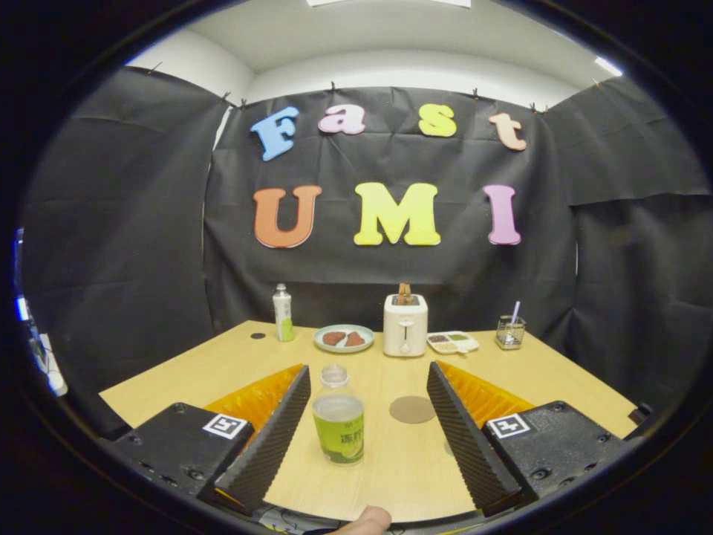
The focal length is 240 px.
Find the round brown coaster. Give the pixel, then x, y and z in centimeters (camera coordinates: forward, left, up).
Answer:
[412, 409], at (37.3, -10.5, -31.4)

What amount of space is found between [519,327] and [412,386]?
0.432m

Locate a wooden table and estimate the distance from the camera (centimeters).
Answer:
[240, 364], 53.9 centimeters

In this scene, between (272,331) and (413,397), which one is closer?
(413,397)

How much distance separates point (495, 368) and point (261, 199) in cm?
114.5

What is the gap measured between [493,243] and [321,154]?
2.891 ft

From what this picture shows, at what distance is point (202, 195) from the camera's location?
93.1 cm

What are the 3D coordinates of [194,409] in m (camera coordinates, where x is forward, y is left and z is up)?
(0.064, 0.070, -0.068)

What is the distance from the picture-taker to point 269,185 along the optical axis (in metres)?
0.992

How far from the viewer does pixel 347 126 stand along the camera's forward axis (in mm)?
962

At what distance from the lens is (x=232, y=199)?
0.972 m

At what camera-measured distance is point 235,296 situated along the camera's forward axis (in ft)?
3.269

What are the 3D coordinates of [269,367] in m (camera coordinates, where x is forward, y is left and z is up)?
(0.546, 0.229, -0.297)

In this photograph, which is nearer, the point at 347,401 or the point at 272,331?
the point at 347,401

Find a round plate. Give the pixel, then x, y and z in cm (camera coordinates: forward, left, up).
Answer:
(344,338), at (78.3, 4.3, -27.6)

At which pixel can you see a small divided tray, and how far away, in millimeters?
(452, 342), 706 millimeters

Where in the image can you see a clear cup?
[510,332]

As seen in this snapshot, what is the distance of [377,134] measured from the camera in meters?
0.952

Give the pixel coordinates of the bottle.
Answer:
(338, 415)

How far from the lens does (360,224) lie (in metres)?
0.952

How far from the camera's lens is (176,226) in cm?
80.4

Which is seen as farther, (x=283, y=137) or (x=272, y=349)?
(x=283, y=137)

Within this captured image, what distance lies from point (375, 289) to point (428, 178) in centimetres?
58.3
